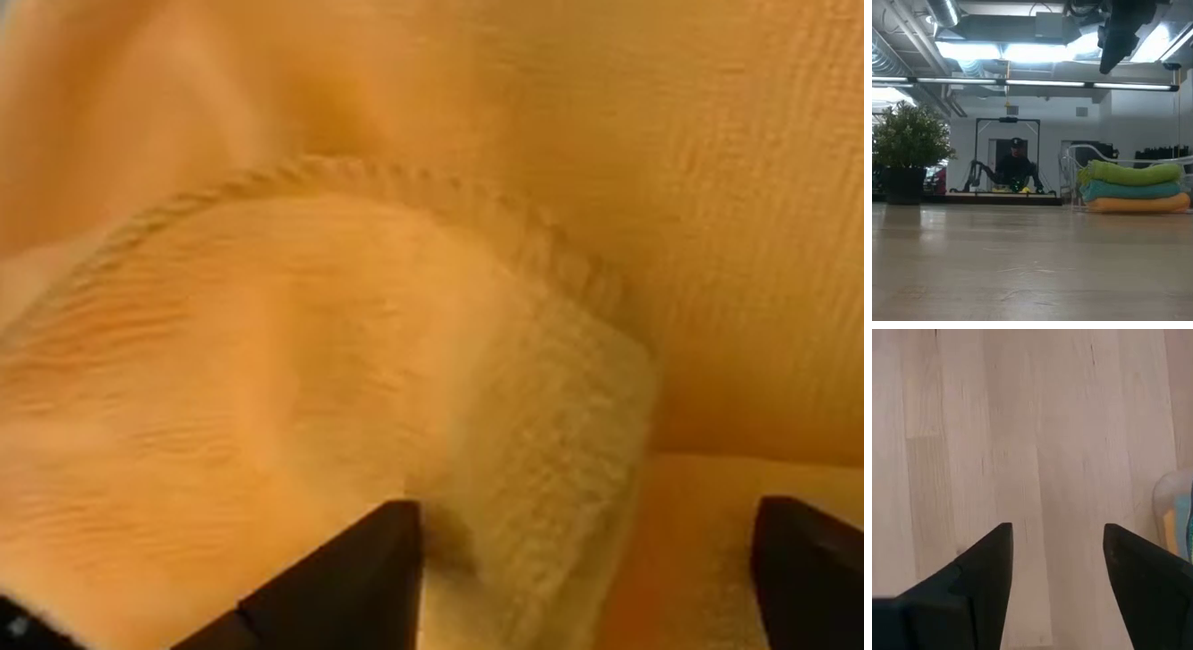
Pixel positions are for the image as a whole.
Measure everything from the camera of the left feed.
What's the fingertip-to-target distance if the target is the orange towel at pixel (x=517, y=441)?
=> 1.7 cm
